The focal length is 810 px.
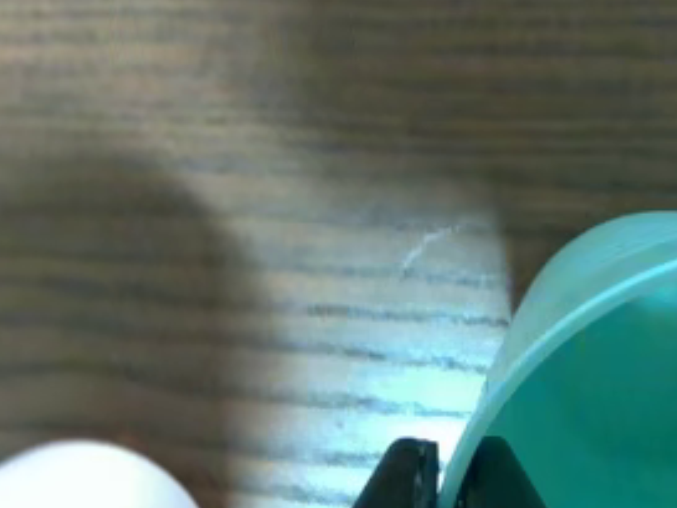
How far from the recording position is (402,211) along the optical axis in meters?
0.16

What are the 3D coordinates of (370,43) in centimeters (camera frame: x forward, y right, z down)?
(15.9, 0.7, -4.2)

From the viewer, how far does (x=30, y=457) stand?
183mm

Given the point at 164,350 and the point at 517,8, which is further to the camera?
the point at 164,350

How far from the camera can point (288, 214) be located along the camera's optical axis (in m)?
0.17

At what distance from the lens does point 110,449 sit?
183 millimetres

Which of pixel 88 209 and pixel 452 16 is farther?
pixel 88 209

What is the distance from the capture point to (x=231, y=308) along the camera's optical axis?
17.5cm

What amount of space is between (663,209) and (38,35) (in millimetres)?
133

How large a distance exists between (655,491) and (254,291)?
3.49 inches

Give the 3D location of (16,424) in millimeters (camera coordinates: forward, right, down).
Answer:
(191, -71, 38)

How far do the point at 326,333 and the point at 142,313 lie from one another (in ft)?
0.13

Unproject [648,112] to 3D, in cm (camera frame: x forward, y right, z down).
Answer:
(15.0, 6.0, -2.8)

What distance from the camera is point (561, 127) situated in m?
0.15

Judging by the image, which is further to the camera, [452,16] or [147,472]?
[147,472]

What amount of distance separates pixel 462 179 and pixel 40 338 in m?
0.10

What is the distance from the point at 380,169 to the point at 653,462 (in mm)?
78

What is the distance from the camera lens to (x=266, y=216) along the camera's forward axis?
0.17 metres

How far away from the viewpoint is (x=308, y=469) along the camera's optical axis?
17.9cm

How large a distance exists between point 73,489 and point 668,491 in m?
0.11

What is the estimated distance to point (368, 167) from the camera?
0.537 feet
